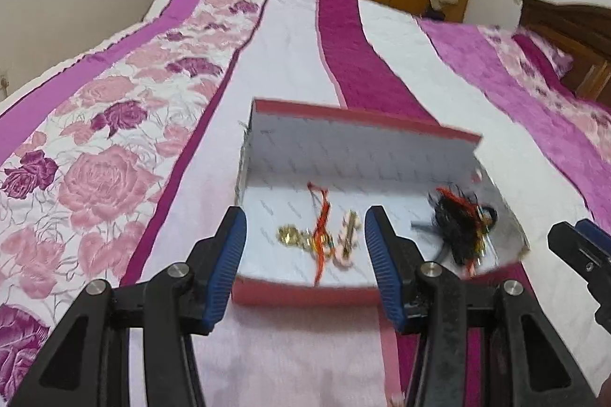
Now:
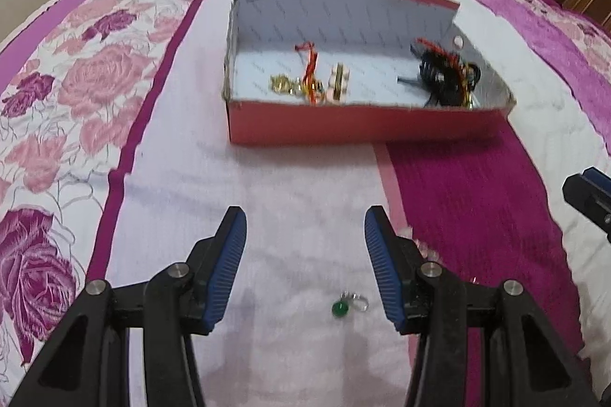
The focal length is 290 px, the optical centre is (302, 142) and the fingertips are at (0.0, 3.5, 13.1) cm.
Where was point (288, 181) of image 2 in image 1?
[287, 346]
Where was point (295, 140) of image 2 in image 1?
[298, 306]
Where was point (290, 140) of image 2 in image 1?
[293, 306]
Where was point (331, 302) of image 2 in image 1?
out of view
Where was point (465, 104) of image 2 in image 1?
[478, 250]
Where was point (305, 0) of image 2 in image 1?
[323, 135]
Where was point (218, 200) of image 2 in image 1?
[217, 359]
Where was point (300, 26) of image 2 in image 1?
[315, 160]
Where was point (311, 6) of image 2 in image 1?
[328, 142]
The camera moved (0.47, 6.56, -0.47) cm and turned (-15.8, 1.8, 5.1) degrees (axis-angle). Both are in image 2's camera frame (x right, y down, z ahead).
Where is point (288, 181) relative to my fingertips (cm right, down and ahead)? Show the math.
Match in image 1: (287, 346)
Lens distortion: too large to triangulate
Depth by eye ≈ 20.3 cm
Right of the camera = (x - centre x) × depth / focal length = (288 - 302) × 20.3 / 290 = -1.0 cm
Down from the camera = (y - centre y) × depth / focal length = (181 - 142) × 20.3 / 290 = 2.7 cm
From the fingertips = (right, down, depth) - fingertips = (-1.0, 2.7, 20.3) - (0.0, 3.5, 13.1) = (-1.0, -0.8, 7.2) cm
Between the fingers? no
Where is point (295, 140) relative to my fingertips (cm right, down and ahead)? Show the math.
Match in image 1: (298, 306)
Lens distortion: too large to triangulate
Depth by eye ≈ 21.7 cm
Right of the camera = (x - centre x) × depth / focal length = (295 - 302) × 21.7 / 290 = -0.5 cm
Down from the camera = (y - centre y) × depth / focal length = (140 - 142) × 21.7 / 290 = -0.1 cm
From the fingertips = (right, down, depth) - fingertips = (-0.5, -0.1, 21.7) - (0.0, 3.5, 13.1) = (-0.5, -3.6, 8.6) cm
Between the fingers? no
